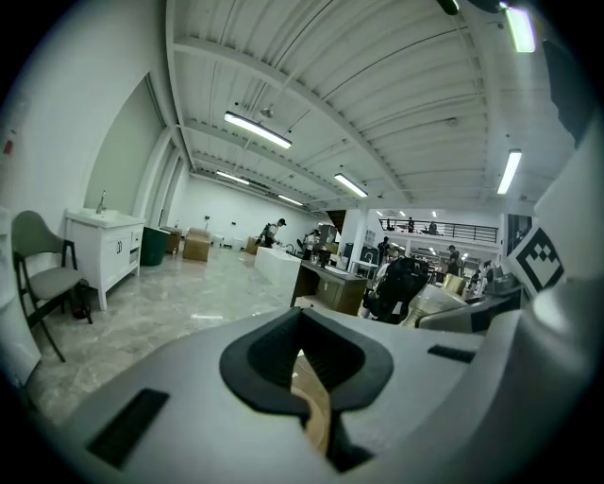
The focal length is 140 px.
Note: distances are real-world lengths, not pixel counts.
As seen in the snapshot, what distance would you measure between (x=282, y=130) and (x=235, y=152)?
1782 millimetres

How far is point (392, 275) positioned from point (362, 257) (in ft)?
10.873

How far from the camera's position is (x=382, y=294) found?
144.8 centimetres

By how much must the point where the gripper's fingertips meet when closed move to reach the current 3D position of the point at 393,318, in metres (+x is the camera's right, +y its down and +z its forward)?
(1.023, 0.851, 1.236)

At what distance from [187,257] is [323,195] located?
4260 mm

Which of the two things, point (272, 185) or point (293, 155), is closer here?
point (293, 155)

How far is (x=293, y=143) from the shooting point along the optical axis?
258.5 cm

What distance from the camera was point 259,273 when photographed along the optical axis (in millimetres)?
3285

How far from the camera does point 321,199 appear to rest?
4564 mm

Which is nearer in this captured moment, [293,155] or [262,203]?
[293,155]

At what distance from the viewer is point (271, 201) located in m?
4.783

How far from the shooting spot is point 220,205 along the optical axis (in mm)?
4388

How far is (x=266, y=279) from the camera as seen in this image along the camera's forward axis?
300.9 centimetres

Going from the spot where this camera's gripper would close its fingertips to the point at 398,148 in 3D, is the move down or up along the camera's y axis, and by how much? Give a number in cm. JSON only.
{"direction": "up", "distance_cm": 160.1}

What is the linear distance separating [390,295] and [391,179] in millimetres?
2419

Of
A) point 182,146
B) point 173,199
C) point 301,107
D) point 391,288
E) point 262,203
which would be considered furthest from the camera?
point 262,203

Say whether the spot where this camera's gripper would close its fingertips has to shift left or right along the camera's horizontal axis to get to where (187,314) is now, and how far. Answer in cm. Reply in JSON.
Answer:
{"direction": "left", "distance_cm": 119.6}

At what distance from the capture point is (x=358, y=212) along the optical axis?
447.2 cm

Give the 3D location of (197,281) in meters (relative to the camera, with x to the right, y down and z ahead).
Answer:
(-1.661, 0.667, 1.907)

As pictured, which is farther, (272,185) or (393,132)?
(272,185)

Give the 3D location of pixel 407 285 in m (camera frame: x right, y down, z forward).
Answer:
(1.120, 0.504, 1.289)

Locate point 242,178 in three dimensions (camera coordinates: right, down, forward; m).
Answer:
(-2.047, -2.055, 4.379)

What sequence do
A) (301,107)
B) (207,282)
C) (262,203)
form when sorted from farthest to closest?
(262,203) > (207,282) > (301,107)

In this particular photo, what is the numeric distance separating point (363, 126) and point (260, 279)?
3370mm

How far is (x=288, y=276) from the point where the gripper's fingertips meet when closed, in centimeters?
286.2

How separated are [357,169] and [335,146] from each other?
89.8cm

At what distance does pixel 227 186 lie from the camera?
14.427ft
